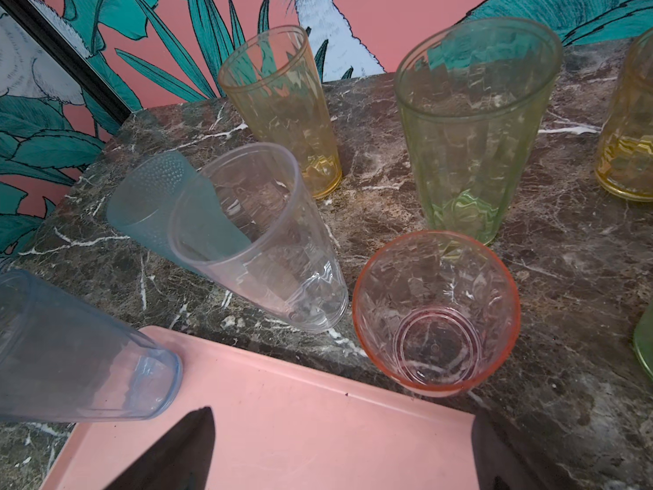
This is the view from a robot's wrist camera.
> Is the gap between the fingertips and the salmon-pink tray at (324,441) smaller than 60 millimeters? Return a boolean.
false
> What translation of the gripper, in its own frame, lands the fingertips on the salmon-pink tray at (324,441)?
The hand-frame displacement from the fingertips to the salmon-pink tray at (324,441) is 0.9 centimeters left, 12.4 centimeters down and 7.7 centimeters forward.
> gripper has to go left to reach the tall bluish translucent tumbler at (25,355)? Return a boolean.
true
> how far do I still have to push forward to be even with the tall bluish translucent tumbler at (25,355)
About 6.7 centimeters, forward only.
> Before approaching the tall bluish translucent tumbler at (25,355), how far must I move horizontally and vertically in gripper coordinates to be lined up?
The gripper should go 17.7 centimeters left and 3.4 centimeters down.
